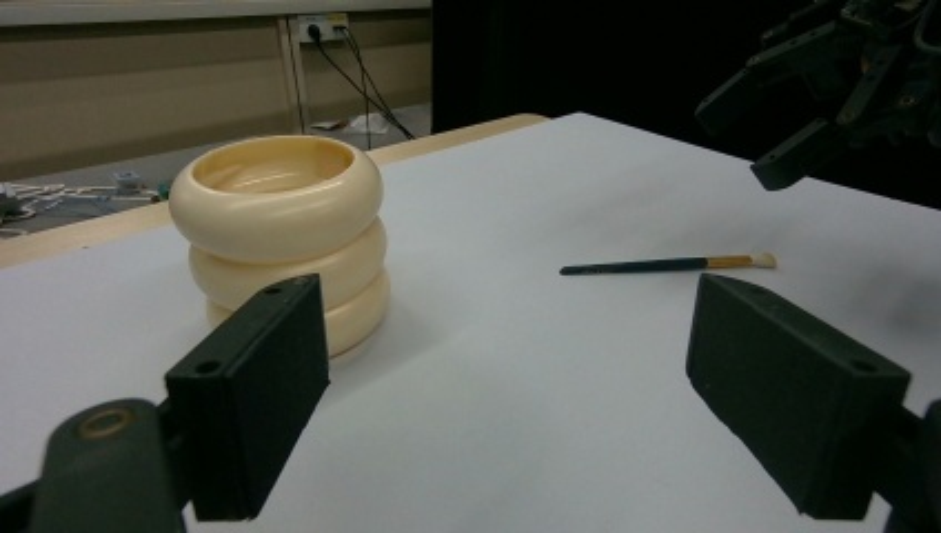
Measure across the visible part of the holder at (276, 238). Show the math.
Physical size: about 9.6 cm
Edges: (190, 254), (385, 240)
Apparent size = sqrt((385 - 190)^2 + (254 - 240)^2) = 196 px
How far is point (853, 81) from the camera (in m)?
0.29
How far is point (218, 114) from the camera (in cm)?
148.1
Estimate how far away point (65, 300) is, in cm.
30.0
